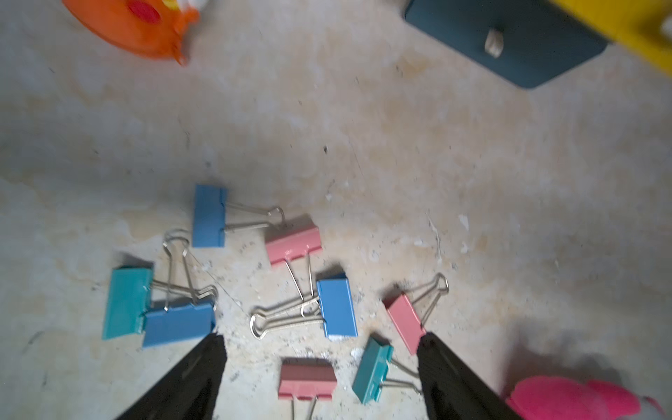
Query: Please say distance from gripper finger tip until the blue clip @ [332, 287]. Give it in cm. Roughly is fine.
Result: About 12 cm straight-line.
Query: Operator question: how far should I jog the arm left/right and up/down to center on the pink binder clip @ [306, 381], in cm? Roughly is fine.
Result: Needs 2 cm to the left and 13 cm down to point at the pink binder clip @ [306, 381].
Query: What's the approach distance from the fingertips to the pink binder clip @ [306, 381], in cm? Roughly is fine.
Result: Approximately 6 cm.
